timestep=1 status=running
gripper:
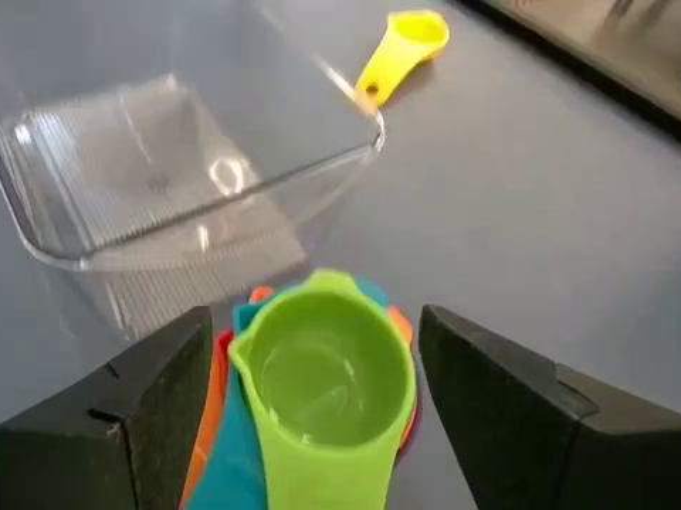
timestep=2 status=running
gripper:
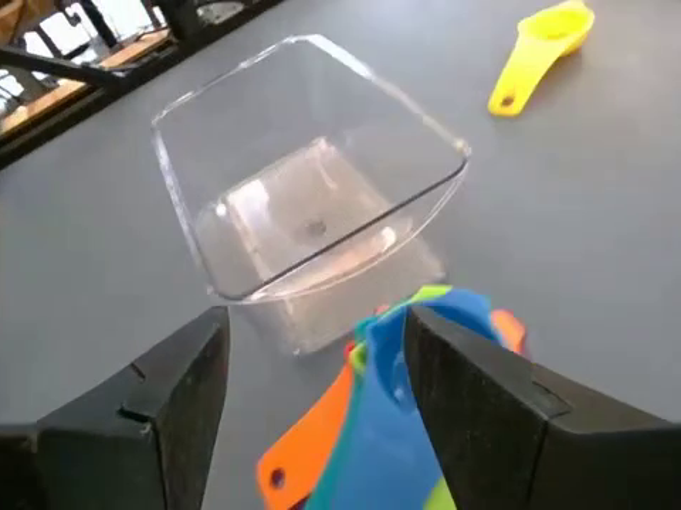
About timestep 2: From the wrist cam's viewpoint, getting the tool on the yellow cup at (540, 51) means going up.
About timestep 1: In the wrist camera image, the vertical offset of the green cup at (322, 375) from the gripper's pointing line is 5.9 centimeters down.
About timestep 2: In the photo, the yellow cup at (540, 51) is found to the right of the gripper.
